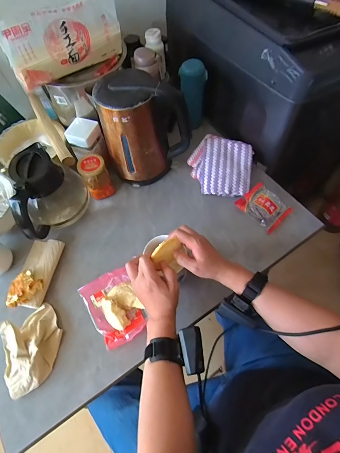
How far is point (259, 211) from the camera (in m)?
0.610
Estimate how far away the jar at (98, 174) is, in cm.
64.0
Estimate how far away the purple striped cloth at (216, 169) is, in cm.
67.0
